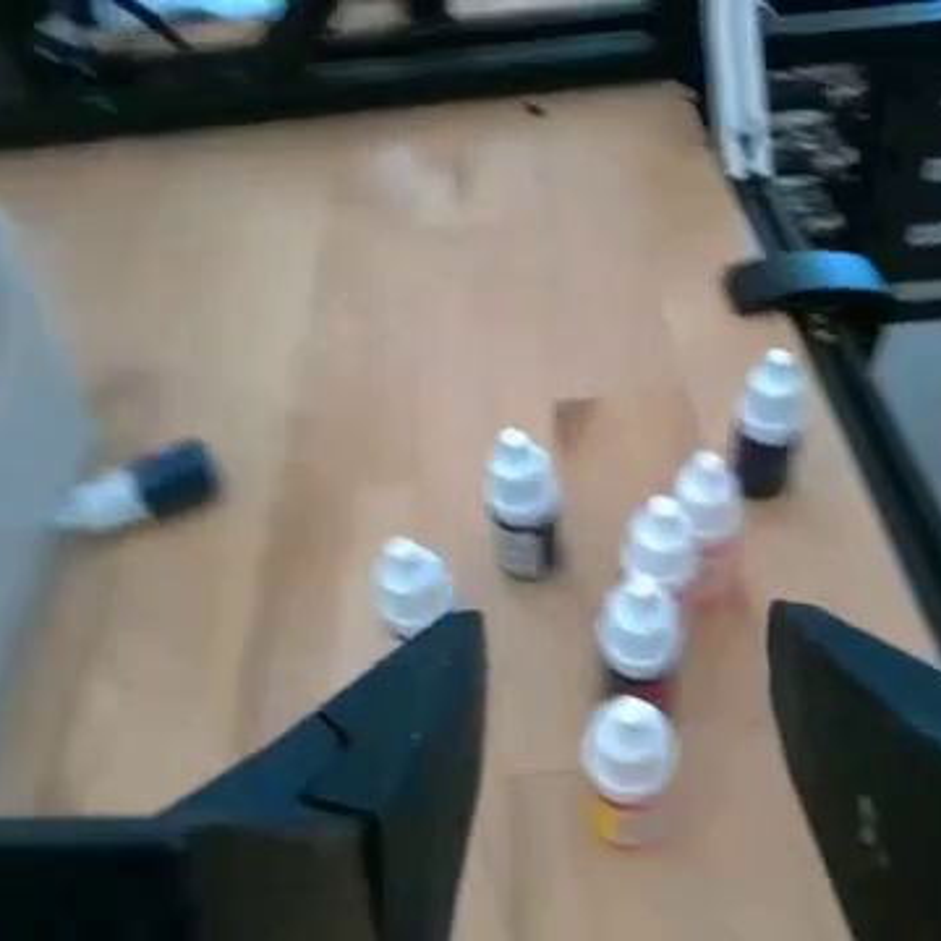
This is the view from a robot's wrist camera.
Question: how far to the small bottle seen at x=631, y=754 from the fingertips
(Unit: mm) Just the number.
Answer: 66

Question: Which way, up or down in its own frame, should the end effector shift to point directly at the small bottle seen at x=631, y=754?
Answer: down

